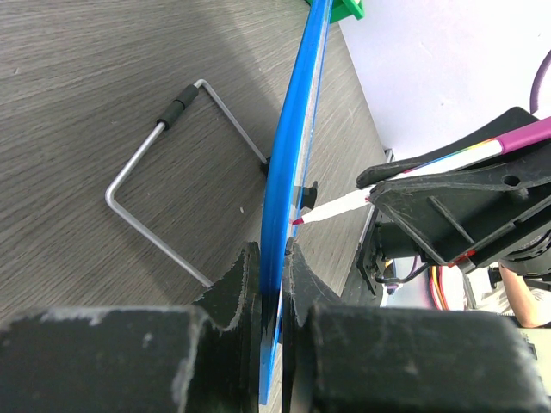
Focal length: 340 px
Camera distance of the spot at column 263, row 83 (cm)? 37.5 centimetres
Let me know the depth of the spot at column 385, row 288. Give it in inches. 23.0 inches
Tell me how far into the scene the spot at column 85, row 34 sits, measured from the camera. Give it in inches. 8.1 inches
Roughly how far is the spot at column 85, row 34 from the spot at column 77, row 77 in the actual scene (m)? 0.031 metres
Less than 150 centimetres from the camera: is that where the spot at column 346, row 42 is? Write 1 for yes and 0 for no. 1
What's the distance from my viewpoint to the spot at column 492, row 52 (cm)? 61.0 centimetres
